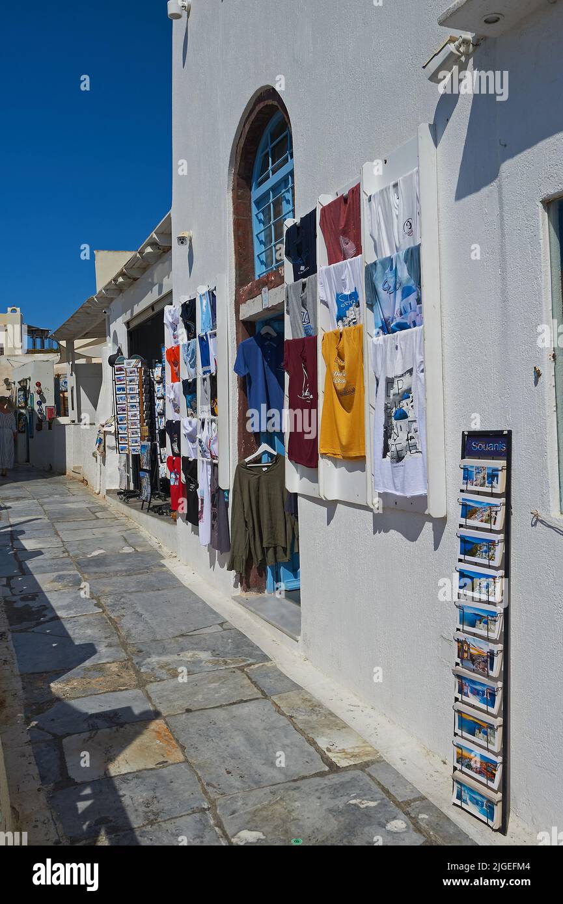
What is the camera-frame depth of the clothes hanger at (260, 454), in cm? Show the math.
Opposite edges: (247, 464), (269, 445)
Real span parallel to the image plane ≈ 28.4 cm
Apparent span = √((269 - 247)² + (464 - 445)²) = 29 px
Focal length ≈ 700 px
Distance from the camera = focal length × real span / apparent span = 700 × 28.4 / 29 = 685.5 cm
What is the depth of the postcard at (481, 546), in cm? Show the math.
Opposite edges: (458, 548), (504, 548)
Real span parallel to the image plane ≈ 21.9 cm
Apparent span = 504 - 458 = 46 px
Distance from the camera = focal length × real span / apparent span = 700 × 21.9 / 46 = 333.3 cm
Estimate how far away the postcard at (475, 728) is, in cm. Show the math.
Opposite edges: (453, 719), (502, 737)
Real span parallel to the image plane ≈ 24.5 cm
Apparent span = √((502 - 453)² + (737 - 719)²) = 52 px
Distance from the camera = focal length × real span / apparent span = 700 × 24.5 / 52 = 329.8 cm
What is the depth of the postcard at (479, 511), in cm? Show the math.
Opposite edges: (459, 509), (505, 517)
Real span parallel to the image plane ≈ 21.7 cm
Apparent span = √((505 - 459)² + (517 - 509)²) = 47 px
Distance from the camera = focal length × real span / apparent span = 700 × 21.7 / 47 = 323.2 cm
